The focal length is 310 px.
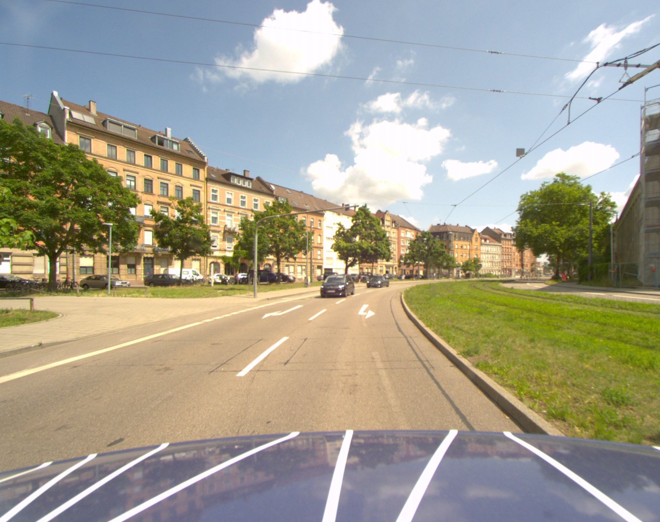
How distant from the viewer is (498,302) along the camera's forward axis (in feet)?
49.3

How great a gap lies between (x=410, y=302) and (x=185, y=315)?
34.1ft

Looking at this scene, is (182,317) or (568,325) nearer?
(568,325)

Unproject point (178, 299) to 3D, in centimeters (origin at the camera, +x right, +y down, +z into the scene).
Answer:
(-902, 237, 1911)

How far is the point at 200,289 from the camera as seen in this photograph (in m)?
30.0

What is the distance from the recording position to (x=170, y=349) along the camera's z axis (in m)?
7.40

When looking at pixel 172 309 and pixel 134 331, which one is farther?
pixel 172 309

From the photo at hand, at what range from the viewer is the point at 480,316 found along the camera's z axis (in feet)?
33.0

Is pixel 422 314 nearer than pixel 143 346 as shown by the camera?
No

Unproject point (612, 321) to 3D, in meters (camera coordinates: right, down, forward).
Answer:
(8.32, 1.77, 8.42)

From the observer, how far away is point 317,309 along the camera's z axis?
583 inches

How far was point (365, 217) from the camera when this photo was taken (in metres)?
52.3

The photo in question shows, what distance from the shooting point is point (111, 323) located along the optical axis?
11.2 metres

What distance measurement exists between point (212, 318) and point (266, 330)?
4.15 meters

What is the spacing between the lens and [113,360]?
21.7 feet

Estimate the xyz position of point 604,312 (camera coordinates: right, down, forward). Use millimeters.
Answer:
(10316, 1919, 10784)

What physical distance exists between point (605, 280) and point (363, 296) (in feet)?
74.4

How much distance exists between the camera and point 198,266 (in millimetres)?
47945

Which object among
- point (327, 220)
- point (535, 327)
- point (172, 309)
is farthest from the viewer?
point (327, 220)

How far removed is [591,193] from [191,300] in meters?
52.9

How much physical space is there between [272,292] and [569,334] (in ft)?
75.1

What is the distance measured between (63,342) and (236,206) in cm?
4660

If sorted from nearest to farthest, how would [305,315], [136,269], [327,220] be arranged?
[305,315]
[136,269]
[327,220]
